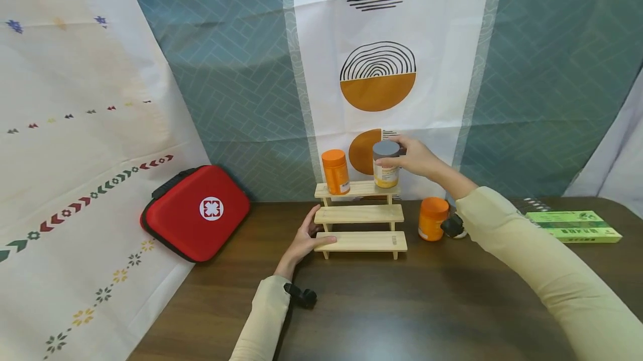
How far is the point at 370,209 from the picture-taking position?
547 millimetres

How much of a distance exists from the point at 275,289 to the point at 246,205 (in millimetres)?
336

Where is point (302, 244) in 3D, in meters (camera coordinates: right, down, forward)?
(-0.049, 0.153, 0.519)

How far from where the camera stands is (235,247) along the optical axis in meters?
0.624

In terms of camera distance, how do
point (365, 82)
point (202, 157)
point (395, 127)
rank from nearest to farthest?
point (365, 82) → point (395, 127) → point (202, 157)

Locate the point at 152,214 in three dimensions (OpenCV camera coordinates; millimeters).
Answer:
(-363, 79, 498)

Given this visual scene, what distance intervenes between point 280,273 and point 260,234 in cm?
20.5

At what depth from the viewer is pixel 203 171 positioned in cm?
61.0

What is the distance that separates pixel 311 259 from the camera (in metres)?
0.549

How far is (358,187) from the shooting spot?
1.852 ft

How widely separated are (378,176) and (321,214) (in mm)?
170

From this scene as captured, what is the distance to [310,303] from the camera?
17.61 inches

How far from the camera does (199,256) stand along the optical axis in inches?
21.63

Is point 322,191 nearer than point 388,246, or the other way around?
point 388,246

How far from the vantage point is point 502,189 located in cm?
59.9

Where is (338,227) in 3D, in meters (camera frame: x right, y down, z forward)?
(0.035, 0.134, 0.612)

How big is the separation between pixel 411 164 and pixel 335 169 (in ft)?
0.532

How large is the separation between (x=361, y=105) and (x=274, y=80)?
191 millimetres

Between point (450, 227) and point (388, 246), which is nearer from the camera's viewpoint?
point (450, 227)

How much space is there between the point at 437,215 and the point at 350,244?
0.639ft

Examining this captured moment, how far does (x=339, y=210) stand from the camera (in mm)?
566

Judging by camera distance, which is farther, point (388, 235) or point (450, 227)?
point (388, 235)

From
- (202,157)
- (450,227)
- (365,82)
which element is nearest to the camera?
(450,227)
